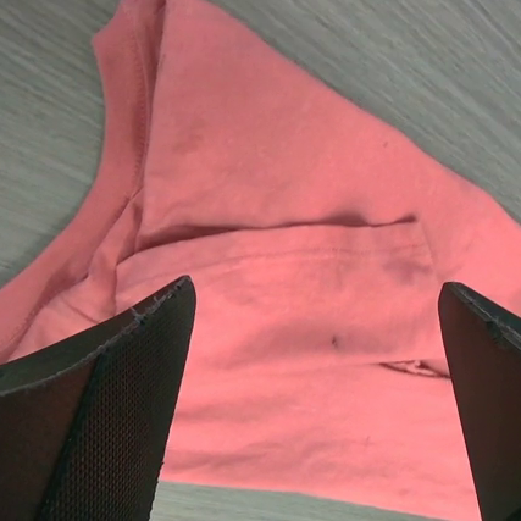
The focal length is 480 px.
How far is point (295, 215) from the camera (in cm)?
26.9
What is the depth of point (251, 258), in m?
0.26
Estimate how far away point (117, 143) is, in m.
0.22
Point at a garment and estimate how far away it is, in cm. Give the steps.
Pixel: (319, 233)
Edges: (216, 484), (438, 165)
Apparent size = √((438 − 216)² + (484 − 165)²) = 389 px
Real size ≈ 24.1 cm
Depth = focal length × real size ÷ apparent size = 480 × 24.1 ÷ 389 = 29.7 cm
